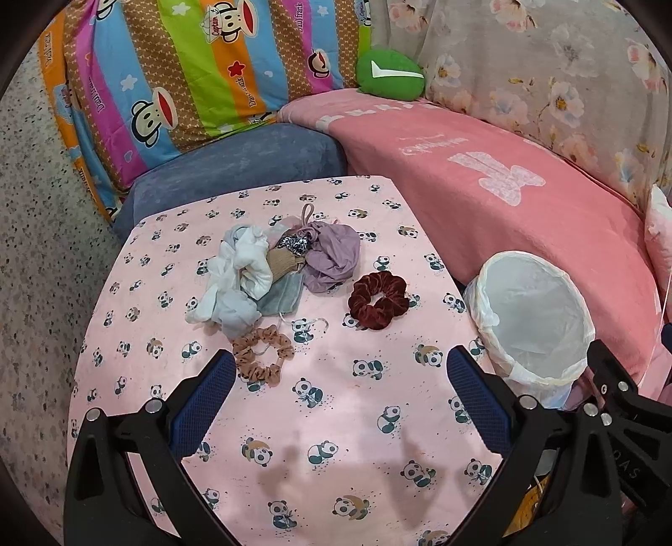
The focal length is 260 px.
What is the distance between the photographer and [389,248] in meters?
0.41

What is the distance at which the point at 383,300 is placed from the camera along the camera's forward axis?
1.053ft

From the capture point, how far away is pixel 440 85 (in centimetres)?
92.1

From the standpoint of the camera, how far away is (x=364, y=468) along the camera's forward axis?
0.686 ft

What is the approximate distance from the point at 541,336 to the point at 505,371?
0.25 metres

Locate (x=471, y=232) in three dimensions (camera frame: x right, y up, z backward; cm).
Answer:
(28.0, 9.2, -50.5)

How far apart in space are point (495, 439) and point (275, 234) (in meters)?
0.40

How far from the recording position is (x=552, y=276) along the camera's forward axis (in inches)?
14.10

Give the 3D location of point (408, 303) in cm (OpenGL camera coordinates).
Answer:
(8.6, -3.7, -32.8)

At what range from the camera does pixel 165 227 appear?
0.49 m

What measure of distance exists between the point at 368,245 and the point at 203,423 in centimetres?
36.9

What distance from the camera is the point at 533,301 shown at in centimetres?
41.1

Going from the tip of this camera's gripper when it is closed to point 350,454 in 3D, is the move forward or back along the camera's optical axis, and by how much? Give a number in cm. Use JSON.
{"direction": "forward", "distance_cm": 8.9}

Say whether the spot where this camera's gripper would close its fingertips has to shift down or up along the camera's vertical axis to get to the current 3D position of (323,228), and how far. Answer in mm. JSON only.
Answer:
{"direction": "up", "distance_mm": 102}

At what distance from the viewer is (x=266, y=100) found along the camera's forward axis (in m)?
0.88

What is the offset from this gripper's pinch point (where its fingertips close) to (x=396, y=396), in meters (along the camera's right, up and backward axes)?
(0.061, -0.100, -0.131)

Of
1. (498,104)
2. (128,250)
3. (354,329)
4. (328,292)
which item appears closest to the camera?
(354,329)

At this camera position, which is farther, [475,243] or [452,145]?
[452,145]

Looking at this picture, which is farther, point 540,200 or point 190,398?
point 540,200

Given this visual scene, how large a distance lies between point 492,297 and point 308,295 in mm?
361

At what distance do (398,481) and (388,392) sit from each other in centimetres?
10.4

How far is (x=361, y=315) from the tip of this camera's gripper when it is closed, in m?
0.18

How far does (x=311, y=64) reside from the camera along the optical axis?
84.3 centimetres

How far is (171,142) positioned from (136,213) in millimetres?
357

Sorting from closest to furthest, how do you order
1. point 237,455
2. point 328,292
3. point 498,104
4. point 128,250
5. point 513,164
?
point 237,455 < point 328,292 < point 128,250 < point 513,164 < point 498,104

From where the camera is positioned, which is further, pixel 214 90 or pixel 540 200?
pixel 214 90

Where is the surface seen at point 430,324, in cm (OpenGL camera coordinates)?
(11.5, -6.4, -31.8)
